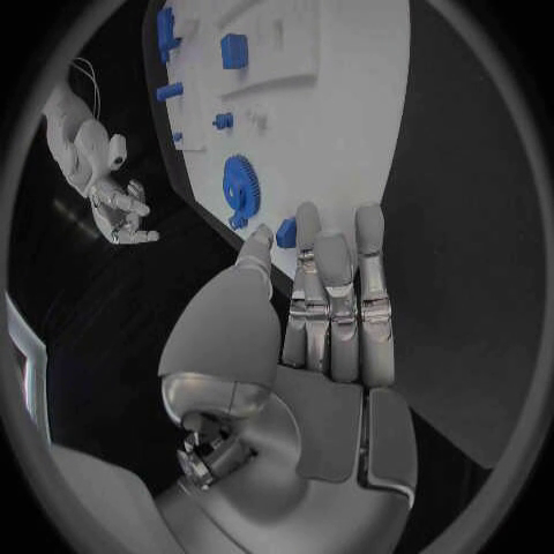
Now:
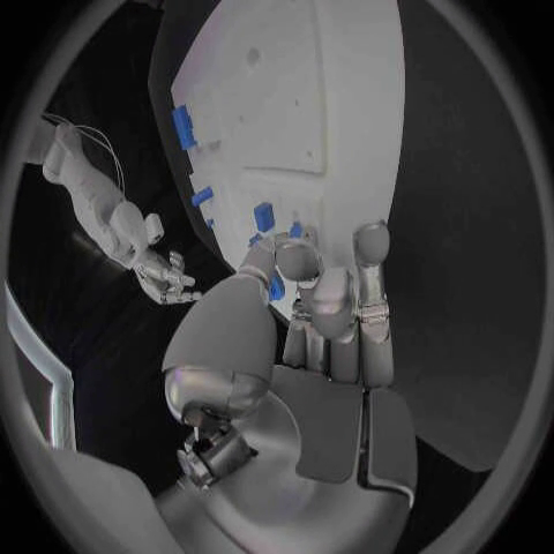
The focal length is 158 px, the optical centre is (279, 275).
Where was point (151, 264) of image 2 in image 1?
[106, 189]
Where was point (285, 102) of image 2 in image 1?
out of view
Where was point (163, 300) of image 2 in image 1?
[115, 238]
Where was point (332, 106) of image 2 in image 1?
out of view
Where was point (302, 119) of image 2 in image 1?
out of view
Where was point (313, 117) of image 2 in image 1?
out of view
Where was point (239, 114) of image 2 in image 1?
out of view
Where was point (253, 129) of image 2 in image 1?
out of view
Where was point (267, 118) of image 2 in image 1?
out of view
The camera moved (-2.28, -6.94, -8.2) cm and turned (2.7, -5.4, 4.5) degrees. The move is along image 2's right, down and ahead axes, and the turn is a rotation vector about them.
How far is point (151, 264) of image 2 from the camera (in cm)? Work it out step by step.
Same point in image 1: (106, 189)
Lens distortion: too large to triangulate
Estimated depth ≈ 26.0 cm
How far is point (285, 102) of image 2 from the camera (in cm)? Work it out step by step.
Same point in image 1: out of view, so can't triangulate
Estimated depth ≈ 10.1 cm
